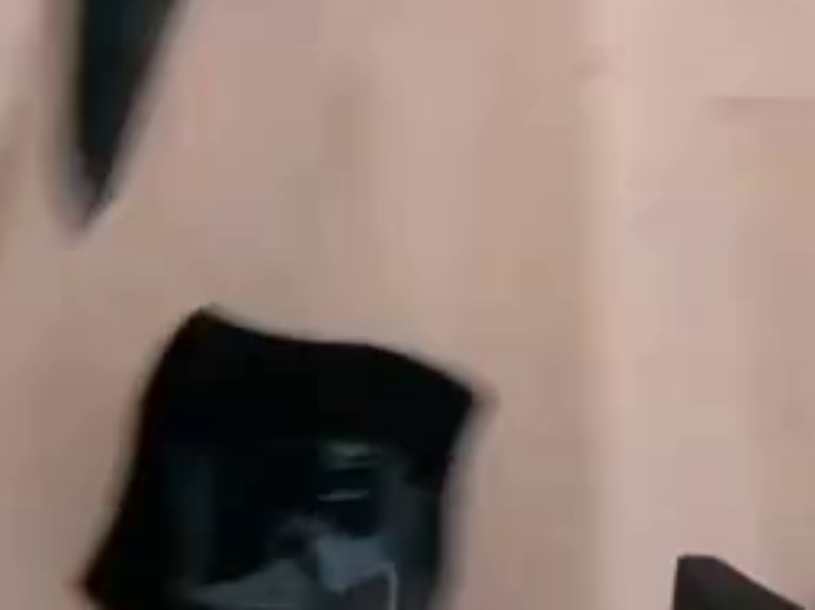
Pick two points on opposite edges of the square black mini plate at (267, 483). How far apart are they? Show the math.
Physical size ~ 9.0 cm
Opposite edges: (128, 465), (443, 529)
Apparent size = sqrt((443 - 128)**2 + (529 - 465)**2) = 321 px
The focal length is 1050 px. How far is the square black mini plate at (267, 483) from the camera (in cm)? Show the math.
Distance = focal length * physical size / apparent size = 1050 * 9.0 / 321 = 29.4 cm
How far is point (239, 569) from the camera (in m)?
0.28
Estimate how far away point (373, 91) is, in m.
0.35
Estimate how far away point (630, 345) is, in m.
0.33
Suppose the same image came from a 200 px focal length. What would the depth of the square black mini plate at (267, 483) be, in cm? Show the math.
Distance = focal length * physical size / apparent size = 200 * 9.0 / 321 = 5.6 cm
